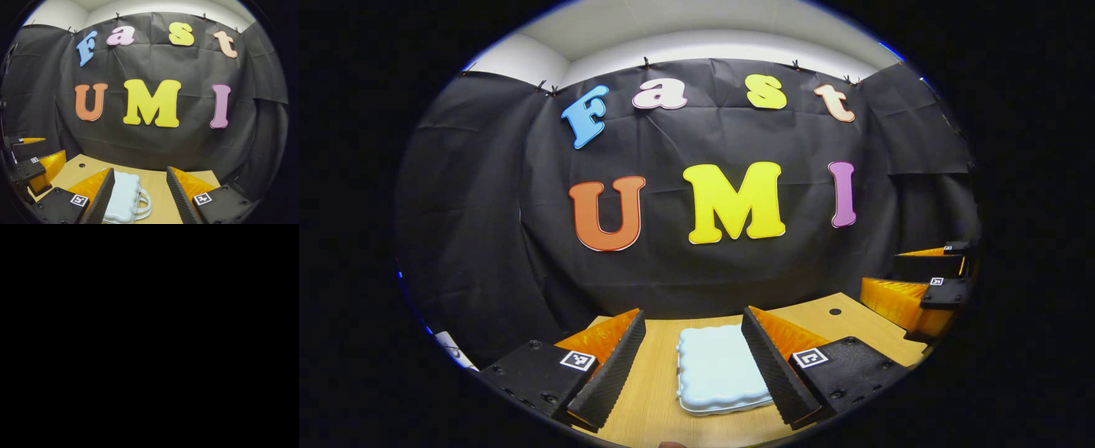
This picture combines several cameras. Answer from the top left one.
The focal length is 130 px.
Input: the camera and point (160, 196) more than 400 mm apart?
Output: Yes
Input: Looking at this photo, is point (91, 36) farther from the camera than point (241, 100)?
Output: Yes
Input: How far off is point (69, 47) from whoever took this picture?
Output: About 973 mm
